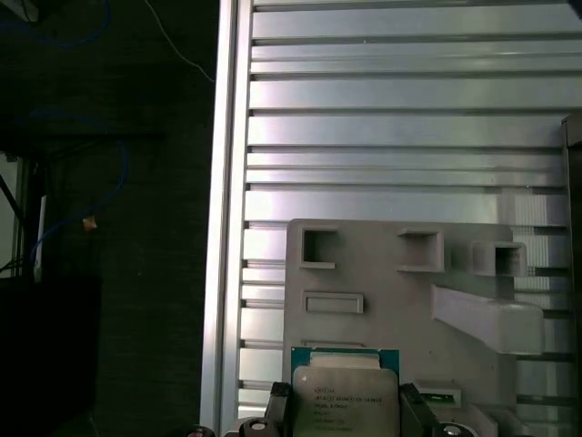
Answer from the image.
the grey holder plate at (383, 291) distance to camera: 13.6 in.
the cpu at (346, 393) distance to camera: 5.0 in.
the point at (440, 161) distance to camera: 14.1 in.
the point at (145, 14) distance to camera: 52.3 in.
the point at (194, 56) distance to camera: 50.7 in.
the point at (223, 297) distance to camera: 14.5 in.
